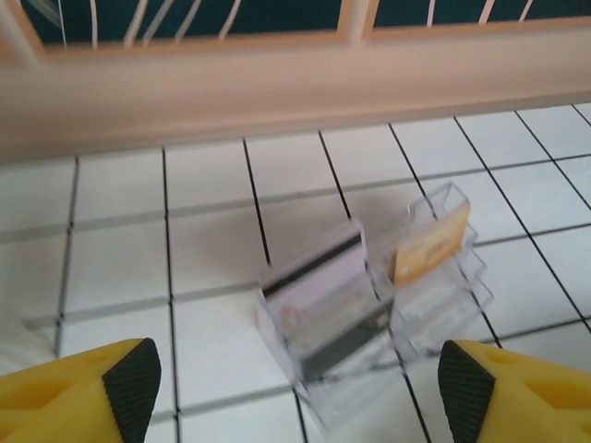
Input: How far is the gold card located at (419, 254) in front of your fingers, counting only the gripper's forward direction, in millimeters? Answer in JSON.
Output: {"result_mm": 189}
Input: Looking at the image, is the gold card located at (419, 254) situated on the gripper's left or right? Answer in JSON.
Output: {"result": "right"}
